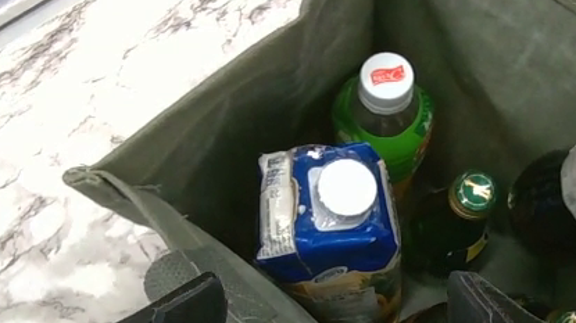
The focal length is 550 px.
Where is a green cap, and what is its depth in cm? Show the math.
Position in the image: (472, 191)
Edges: (473, 171), (473, 218)
Size in the image = 218 - 171 = 47 px
Physical size ≈ 2.7 cm
Depth = focal length · physical size / size in the image = 550 · 2.7 / 47 = 31.6 cm
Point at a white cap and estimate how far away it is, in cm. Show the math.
Position in the image: (386, 74)
Edges: (386, 53), (386, 114)
Size in the image = 114 - 53 = 61 px
Physical size ≈ 3.3 cm
Depth = focal length · physical size / size in the image = 550 · 3.3 / 61 = 29.8 cm
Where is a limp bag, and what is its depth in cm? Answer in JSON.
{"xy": [521, 25], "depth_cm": 27.6}
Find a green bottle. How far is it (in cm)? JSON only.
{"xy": [447, 230], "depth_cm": 36.5}
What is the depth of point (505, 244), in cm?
46.0
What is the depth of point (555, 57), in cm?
27.7
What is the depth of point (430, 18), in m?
0.306
